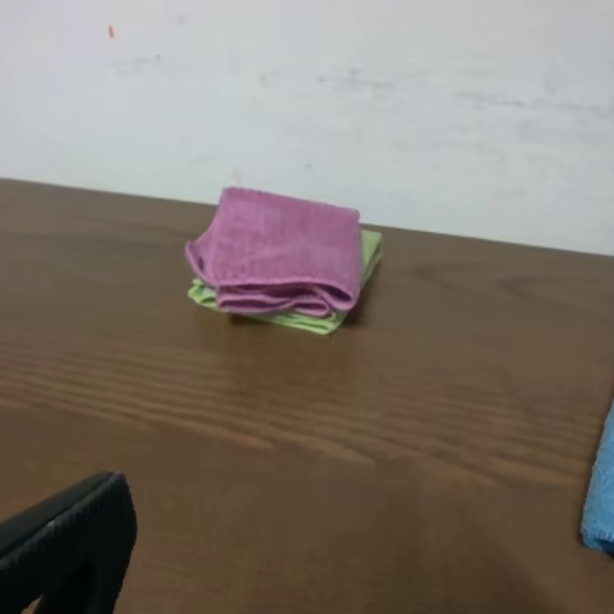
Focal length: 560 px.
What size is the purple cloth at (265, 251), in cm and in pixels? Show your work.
Real span ~ 15.0 cm
Opposite edges: (186, 248), (360, 255)
Span in the image = sqrt((360 - 186)**2 + (255 - 248)**2) = 174 px
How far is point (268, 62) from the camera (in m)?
0.60
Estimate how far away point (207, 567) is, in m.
0.26
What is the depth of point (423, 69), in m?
0.58
